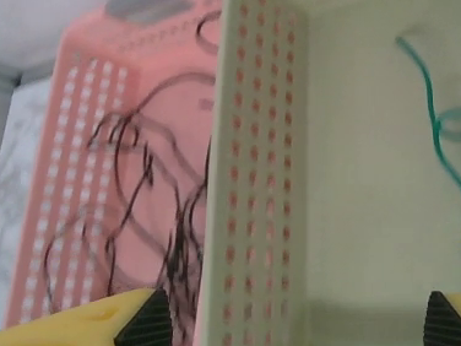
If the pale green basket at [340, 222] is your reference, is the pink basket at [112, 63] up or down in this image?
up

Based on the image, should the gripper go left or right to retreat from the pink basket at [112, 63]?
right

Which sideways direction, as seen in the image, moves the gripper away from the pale green basket at [340, 222]?
left

When the pink basket at [112, 63] is the comparison point, does the pale green basket at [340, 222] sit farther from the camera or closer to it?
closer

